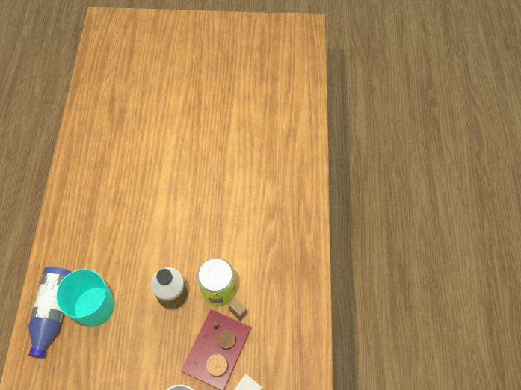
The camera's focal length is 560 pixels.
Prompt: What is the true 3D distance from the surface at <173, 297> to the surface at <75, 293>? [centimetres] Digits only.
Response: 23.3

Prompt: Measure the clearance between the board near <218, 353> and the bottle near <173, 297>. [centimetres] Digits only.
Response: 5.6

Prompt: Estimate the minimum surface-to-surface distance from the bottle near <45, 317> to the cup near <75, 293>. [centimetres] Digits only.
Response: 0.9

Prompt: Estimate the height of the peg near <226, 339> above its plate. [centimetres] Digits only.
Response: 1.4

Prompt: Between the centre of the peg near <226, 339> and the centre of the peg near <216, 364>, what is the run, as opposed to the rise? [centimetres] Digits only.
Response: 5.5

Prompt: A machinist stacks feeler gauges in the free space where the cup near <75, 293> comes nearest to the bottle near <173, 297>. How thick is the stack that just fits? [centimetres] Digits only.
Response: 8.9

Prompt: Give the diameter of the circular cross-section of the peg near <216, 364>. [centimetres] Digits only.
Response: 4.2

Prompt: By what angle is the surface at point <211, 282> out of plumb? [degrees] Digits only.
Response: 90

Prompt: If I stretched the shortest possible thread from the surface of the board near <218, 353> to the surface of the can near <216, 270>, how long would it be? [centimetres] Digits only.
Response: 1.1

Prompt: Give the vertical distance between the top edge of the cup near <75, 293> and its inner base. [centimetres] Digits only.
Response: 10.6

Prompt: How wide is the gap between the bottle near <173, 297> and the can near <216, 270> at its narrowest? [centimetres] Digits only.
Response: 2.9

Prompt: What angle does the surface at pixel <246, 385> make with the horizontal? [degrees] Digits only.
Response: 0

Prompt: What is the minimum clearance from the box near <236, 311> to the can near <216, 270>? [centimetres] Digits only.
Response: 1.2

